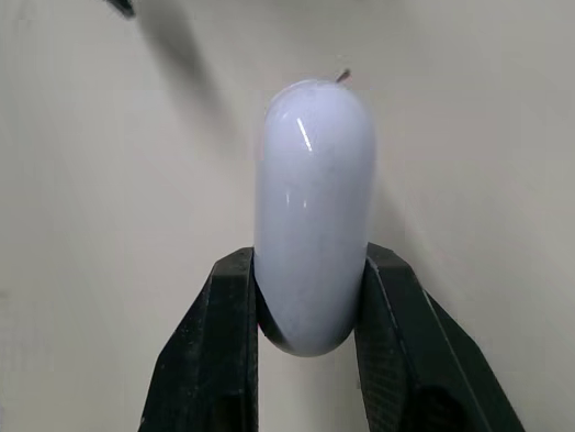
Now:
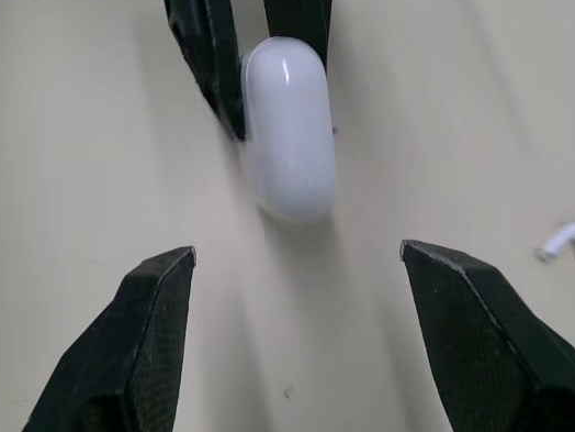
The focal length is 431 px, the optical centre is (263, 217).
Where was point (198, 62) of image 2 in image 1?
moved
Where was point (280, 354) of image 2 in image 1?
hidden
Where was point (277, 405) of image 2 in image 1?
hidden
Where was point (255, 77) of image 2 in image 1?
moved
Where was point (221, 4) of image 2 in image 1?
moved
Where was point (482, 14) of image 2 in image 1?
out of view
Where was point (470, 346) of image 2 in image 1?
on the gripper
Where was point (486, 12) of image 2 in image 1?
out of view
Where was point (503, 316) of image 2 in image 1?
on the gripper
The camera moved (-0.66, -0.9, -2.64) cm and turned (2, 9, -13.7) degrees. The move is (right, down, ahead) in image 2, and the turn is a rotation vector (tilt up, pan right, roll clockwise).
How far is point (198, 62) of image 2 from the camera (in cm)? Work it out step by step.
Same point in image 1: it moved, so can't triangulate
Estimated depth: about 11.8 cm
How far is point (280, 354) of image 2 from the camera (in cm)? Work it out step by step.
Same point in image 1: hidden, so can't triangulate
Estimated depth: about 16.8 cm
